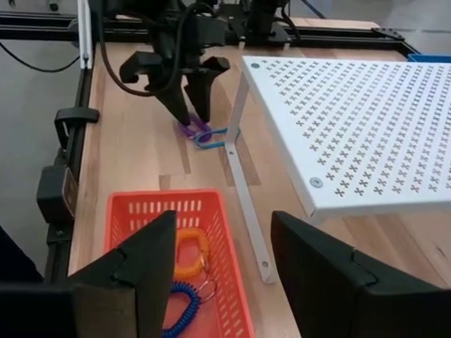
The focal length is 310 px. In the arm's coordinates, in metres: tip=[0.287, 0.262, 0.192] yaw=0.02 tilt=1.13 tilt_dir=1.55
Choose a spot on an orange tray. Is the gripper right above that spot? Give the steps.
Orange tray: at (224, 320)
Where the gripper would land: (205, 300)
Gap right in the image ≈ 0.029 m
Gap up in the image ≈ 0.029 m, ignoring height (the point only appears below the landing spot because of the viewpoint)
Image right, in the arm's axes = (cos(yaw), sin(yaw)) = (cos(0.02), sin(0.02)) = (1.000, 0.020)
Image up, in the arm's axes = (-sin(yaw), cos(yaw)) = (-0.020, 1.000)
Move = gap right * image right + gap up * image up = 0.029 * (1.000, 0.020) + 0.029 * (-0.020, 1.000) = (0.028, 0.030) m
Target = tip + move = (0.287, 0.262) + (0.028, 0.030) = (0.315, 0.292) m
Distance to move = sqrt(0.028^2 + 0.030^2) = 0.041 m
Lined up (within 0.02 m)? 0.041 >= 0.02, so no
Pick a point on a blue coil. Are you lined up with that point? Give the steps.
Blue coil: at (181, 287)
Where the gripper would land: (205, 300)
Gap right in the image ≈ -0.010 m
Gap up in the image ≈ 0.059 m
Image right, in the arm's axes = (cos(yaw), sin(yaw)) = (cos(0.02), sin(0.02)) = (1.000, 0.020)
Image up, in the arm's axes = (-sin(yaw), cos(yaw)) = (-0.020, 1.000)
Move = gap right * image right + gap up * image up = -0.010 * (1.000, 0.020) + 0.059 * (-0.020, 1.000) = (-0.011, 0.059) m
Target = tip + move = (0.287, 0.262) + (-0.011, 0.059) = (0.276, 0.321) m
Distance to move = sqrt((-0.011)^2 + 0.059^2) = 0.060 m
Lined up (within 0.02 m)? 0.060 >= 0.02, so no
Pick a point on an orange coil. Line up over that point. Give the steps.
Orange coil: at (188, 233)
Where the gripper would land: (205, 300)
Gap right in the image ≈ -0.005 m
Gap up in the image ≈ 0.117 m
Image right, in the arm's axes = (cos(yaw), sin(yaw)) = (cos(0.02), sin(0.02)) = (1.000, 0.020)
Image up, in the arm's axes = (-sin(yaw), cos(yaw)) = (-0.020, 1.000)
Move = gap right * image right + gap up * image up = -0.005 * (1.000, 0.020) + 0.117 * (-0.020, 1.000) = (-0.007, 0.117) m
Target = tip + move = (0.287, 0.262) + (-0.007, 0.117) = (0.280, 0.379) m
Distance to move = sqrt((-0.007)^2 + 0.117^2) = 0.117 m
Lined up already (within 0.02 m)? 0.117 >= 0.02, so no
